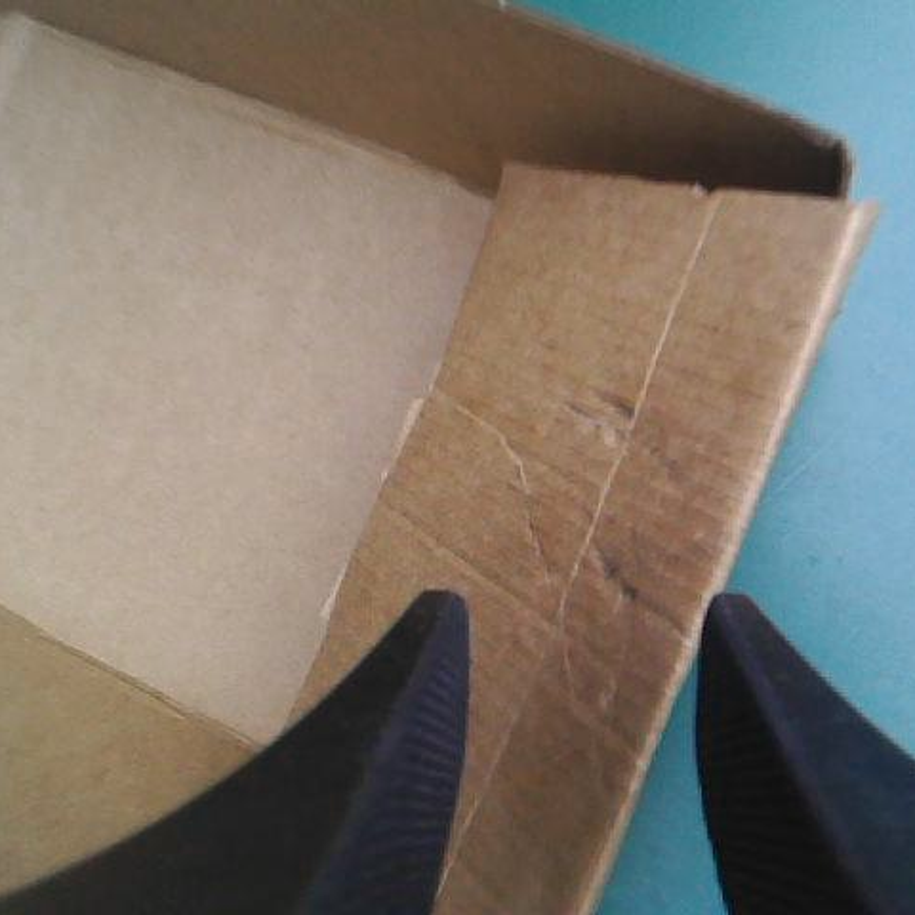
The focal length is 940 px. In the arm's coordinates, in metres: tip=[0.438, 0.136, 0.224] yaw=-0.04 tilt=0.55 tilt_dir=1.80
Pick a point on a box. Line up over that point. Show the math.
Box: at (368, 304)
Spot straight below the gripper: (656, 613)
Gap right in the picture ≈ -0.091 m
Gap up in the picture ≈ 0.092 m
Picture right, in the arm's axes = (cos(yaw), sin(yaw)) = (cos(-0.04), sin(-0.04)) = (0.999, -0.040)
Picture up, in the arm's axes = (-sin(yaw), cos(yaw)) = (0.040, 0.999)
Move = gap right · picture right + gap up · picture up = -0.091 · (0.999, -0.040) + 0.092 · (0.040, 0.999) = (-0.087, 0.096) m
Target = tip + move = (0.438, 0.136) + (-0.087, 0.096) = (0.351, 0.232) m
Length of the move = √((-0.087)² + 0.096²) = 0.130 m
Lined up before the move (within 0.02 m)? 0.130 ≥ 0.02, so no
